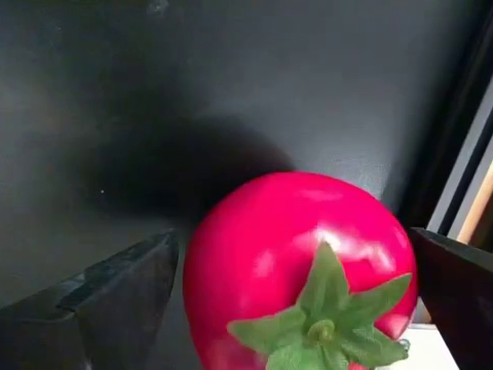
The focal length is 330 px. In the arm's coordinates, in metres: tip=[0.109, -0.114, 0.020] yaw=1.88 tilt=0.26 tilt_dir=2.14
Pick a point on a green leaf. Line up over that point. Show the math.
Green leaf: pixel (270, 332)
Going straight down, the gripper lands at: (298, 242)
Error right in the image ≈ -0.019 m
Error up in the image ≈ -0.003 m
Image right, in the arm's axes = (cos(yaw), sin(yaw)) = (cos(1.88), sin(1.88)) = (-0.304, 0.953)
Image up, in the arm's axes = (-sin(yaw), cos(yaw)) = (-0.953, -0.304)
Move = error right × image right + error up × image up = -0.019 × (-0.304, 0.953) + (-0.003) × (-0.953, -0.304) = (0.009, -0.017) m
Goal = tip + move = (0.109, -0.114) + (0.009, -0.017) = (0.118, -0.131) m
Length of the move = √(0.009² + (-0.017)²) = 0.019 m
Lined up before moving (within 0.02 m)? 0.019 < 0.02, so yes
